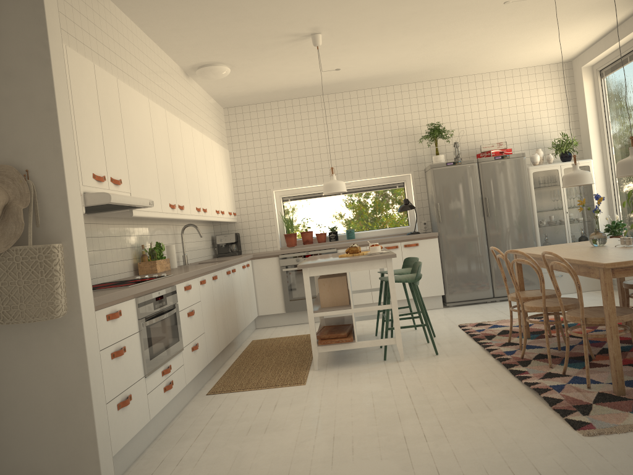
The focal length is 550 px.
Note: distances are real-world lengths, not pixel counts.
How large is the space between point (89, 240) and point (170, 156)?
1.23 m

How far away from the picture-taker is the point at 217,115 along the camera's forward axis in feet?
22.6

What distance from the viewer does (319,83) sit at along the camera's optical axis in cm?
669

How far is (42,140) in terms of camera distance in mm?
2360

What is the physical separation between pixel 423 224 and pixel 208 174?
2877 millimetres

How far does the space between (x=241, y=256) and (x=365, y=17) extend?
3038 mm

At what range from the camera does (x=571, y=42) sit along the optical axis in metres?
6.24

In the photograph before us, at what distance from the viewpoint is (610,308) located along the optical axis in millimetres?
3010

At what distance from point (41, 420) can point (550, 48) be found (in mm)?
6317

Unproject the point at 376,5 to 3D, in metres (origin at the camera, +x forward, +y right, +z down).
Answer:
(4.50, 0.49, -1.87)

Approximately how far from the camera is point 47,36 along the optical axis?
92.7 inches

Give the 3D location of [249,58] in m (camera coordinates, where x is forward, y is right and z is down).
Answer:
(5.44, -0.67, -1.74)

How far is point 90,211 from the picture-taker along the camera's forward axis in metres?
3.57

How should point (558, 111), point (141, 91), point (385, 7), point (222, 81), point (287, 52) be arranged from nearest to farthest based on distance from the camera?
1. point (141, 91)
2. point (385, 7)
3. point (287, 52)
4. point (222, 81)
5. point (558, 111)

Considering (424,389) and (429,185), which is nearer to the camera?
(424,389)

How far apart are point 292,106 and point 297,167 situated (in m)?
0.81

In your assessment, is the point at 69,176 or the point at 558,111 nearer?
the point at 69,176

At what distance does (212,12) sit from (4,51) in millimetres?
2179

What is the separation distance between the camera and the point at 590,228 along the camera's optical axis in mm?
6623

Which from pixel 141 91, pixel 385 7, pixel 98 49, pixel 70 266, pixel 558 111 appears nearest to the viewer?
pixel 70 266

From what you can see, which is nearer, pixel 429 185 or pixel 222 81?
pixel 222 81

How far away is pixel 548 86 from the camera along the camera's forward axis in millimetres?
7076

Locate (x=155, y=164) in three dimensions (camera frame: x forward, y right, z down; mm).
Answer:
(4346, -1277, -544)
